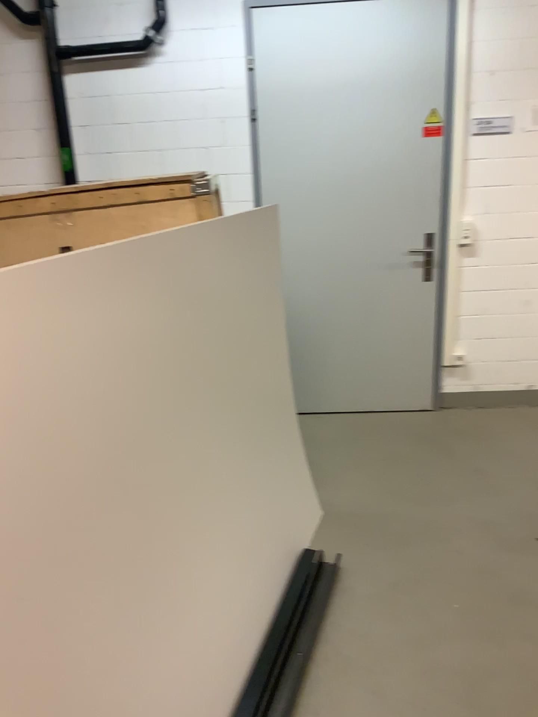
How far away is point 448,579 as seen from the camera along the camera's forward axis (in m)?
2.23

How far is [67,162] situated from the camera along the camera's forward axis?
134 inches

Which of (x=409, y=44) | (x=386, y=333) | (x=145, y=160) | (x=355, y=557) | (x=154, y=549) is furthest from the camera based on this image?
(x=386, y=333)

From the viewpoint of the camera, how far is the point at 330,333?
3.62m

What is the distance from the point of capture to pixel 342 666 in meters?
1.88

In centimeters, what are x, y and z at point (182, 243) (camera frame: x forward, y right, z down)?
(170, -24, -31)

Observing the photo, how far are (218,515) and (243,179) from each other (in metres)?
2.12

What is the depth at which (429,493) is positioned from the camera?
2.81 m

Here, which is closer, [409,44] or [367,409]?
[409,44]

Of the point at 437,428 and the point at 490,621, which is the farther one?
the point at 437,428

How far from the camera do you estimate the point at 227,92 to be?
3.25 meters

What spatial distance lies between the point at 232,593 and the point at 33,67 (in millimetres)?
2959

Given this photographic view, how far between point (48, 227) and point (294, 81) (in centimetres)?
188

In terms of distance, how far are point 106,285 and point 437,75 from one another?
2535 millimetres

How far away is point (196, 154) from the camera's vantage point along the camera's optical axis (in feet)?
11.0

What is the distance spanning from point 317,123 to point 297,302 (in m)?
1.01

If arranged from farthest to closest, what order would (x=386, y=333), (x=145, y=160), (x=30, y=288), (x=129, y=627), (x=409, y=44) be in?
(x=386, y=333)
(x=145, y=160)
(x=409, y=44)
(x=129, y=627)
(x=30, y=288)

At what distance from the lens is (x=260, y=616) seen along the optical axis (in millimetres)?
1997

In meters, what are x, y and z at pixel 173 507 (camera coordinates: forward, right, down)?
(1.66, -0.26, 0.44)

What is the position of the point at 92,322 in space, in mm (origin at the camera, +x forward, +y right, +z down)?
(1359, -401, -65)

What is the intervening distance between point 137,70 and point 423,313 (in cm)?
212

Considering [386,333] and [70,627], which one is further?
[386,333]

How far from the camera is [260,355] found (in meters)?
2.26
